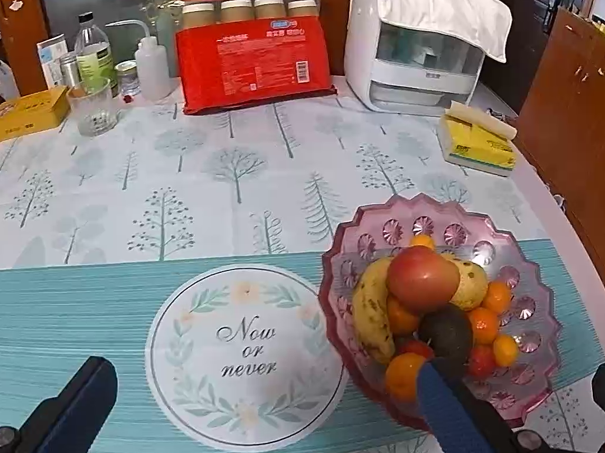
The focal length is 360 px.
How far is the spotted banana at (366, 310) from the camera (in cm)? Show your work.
Physical size ≈ 3.4 cm
Endpoints: (350, 310), (387, 310)
Size in pixels = 387 - 350 = 37 px
Distance = focal length · physical size / size in pixels = 360 · 3.4 / 37 = 33.1 cm
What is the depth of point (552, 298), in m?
0.303
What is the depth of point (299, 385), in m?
0.328
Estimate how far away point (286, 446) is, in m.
0.291
